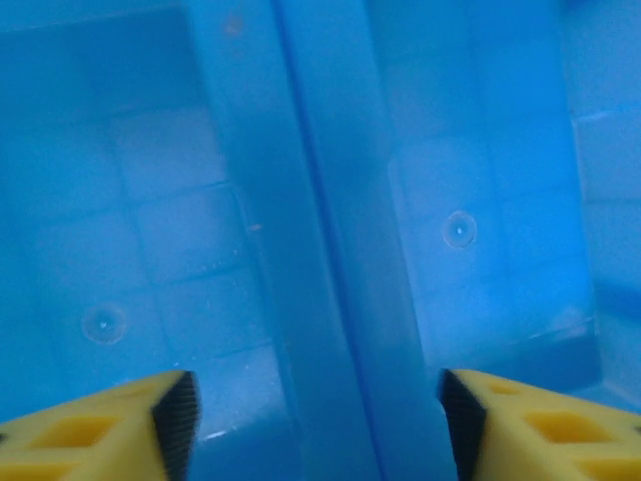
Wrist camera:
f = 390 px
1. I wonder if pixel (122, 162) is further away from the camera than pixel (68, 437). Answer yes or no.
Yes
2. How far does pixel (104, 21) lie from the point of view of this shot?
~14.0 cm
3. what's the real distance pixel (243, 440) to pixel (35, 242)
~11.4 cm
4. What's the depth to pixel (243, 440)?
~16.6 cm
5. Report the depth value at pixel (224, 378).
~16.0 cm
6. Between pixel (68, 437) and pixel (57, 277), how far is it?
~9.8 cm
7. Work out how far pixel (57, 277) is from the camera's viewpoint.
~14.8 cm
8. Along the viewing direction, how far away is pixel (35, 242)?
~14.5 cm
